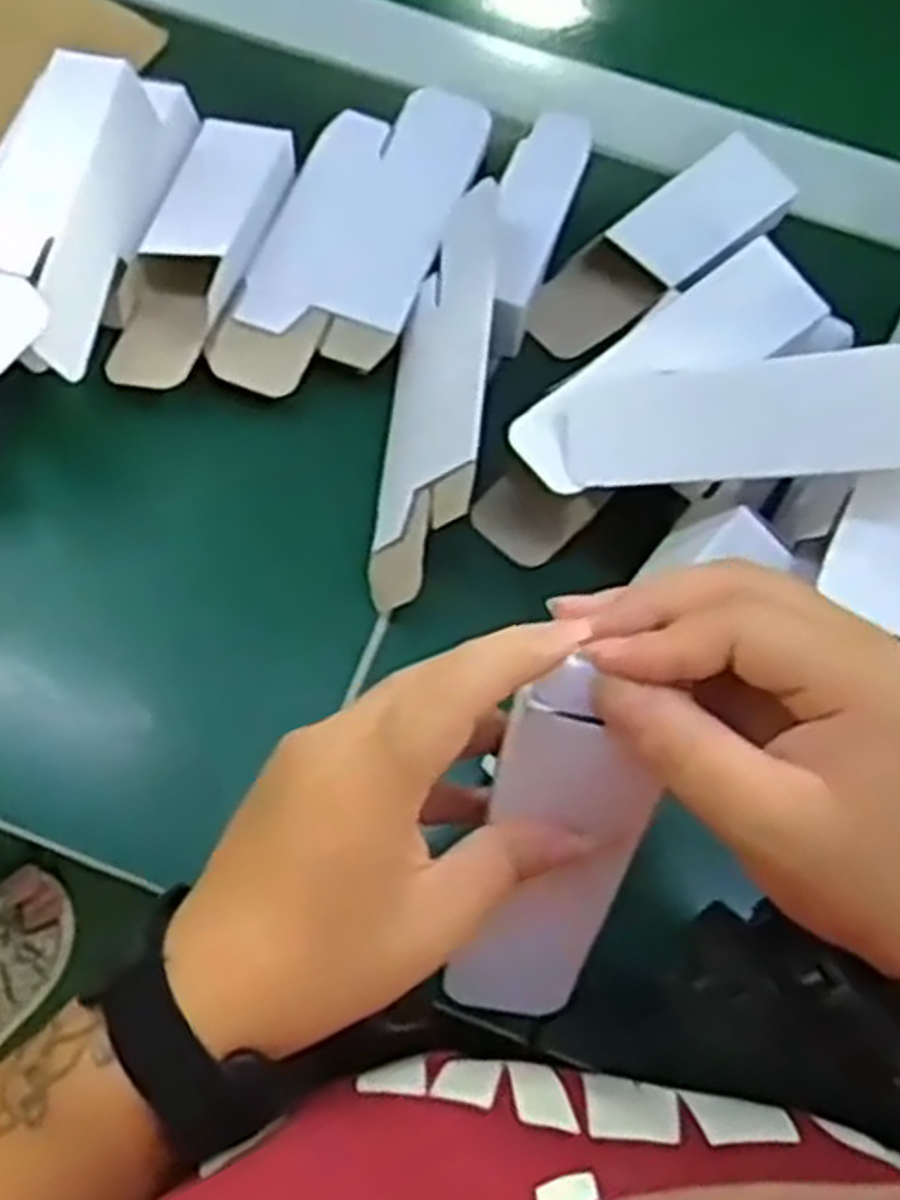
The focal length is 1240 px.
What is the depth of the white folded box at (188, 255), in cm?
55.0
